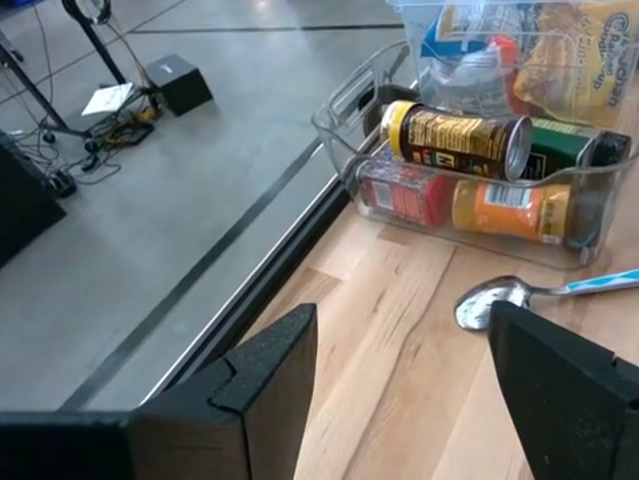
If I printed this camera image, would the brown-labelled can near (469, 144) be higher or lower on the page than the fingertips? higher
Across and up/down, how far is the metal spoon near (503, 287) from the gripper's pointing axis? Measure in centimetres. right 9.7; down 9.0
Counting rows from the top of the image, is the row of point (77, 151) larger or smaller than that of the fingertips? smaller
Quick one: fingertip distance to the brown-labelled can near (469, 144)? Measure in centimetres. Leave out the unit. 25.2
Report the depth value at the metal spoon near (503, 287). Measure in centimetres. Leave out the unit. 33.4
